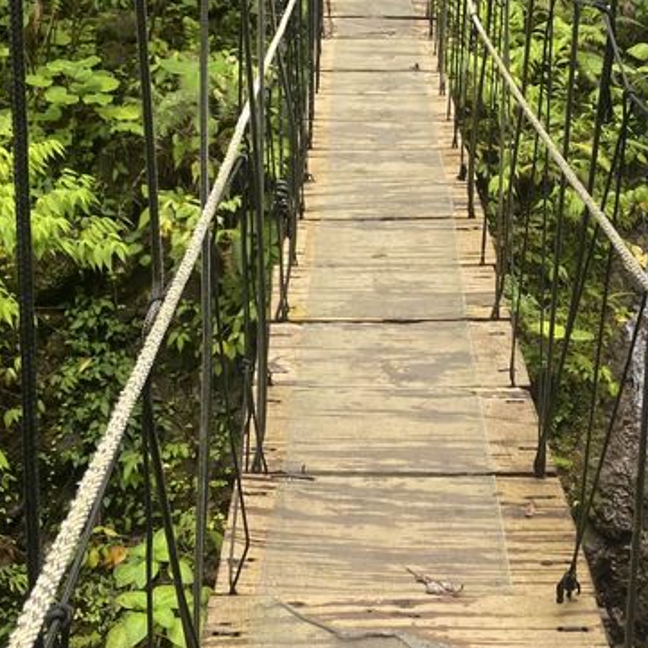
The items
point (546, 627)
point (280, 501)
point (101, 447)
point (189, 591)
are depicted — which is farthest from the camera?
point (189, 591)

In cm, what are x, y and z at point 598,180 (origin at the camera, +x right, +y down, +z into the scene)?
(106, -56, 391)

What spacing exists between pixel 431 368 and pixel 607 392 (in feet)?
4.61

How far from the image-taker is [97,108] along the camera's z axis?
3414 mm

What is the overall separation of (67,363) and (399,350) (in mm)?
1339

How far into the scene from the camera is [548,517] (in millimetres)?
1695

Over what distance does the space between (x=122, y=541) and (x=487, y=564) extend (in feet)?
4.97

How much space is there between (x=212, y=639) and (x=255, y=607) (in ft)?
0.26

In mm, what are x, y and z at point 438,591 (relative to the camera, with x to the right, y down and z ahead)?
(171, 395, 1544)

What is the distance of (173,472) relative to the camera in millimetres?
3031

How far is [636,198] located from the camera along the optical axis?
3.59m

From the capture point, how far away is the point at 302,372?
2.11 meters

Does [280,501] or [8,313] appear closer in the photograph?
[280,501]

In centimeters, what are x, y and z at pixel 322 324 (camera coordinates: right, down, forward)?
(0, 0, 229)

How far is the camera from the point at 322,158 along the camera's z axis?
3.10 metres

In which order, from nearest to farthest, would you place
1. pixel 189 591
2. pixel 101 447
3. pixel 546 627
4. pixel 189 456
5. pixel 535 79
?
pixel 101 447 < pixel 546 627 < pixel 189 591 < pixel 189 456 < pixel 535 79

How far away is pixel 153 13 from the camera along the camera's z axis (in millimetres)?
3832

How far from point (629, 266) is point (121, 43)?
9.35 ft

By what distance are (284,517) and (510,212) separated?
0.86 metres

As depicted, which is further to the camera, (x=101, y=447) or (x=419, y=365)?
(x=419, y=365)

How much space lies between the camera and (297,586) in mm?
1563

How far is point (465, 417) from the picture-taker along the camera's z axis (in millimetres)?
1946

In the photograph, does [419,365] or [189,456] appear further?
[189,456]
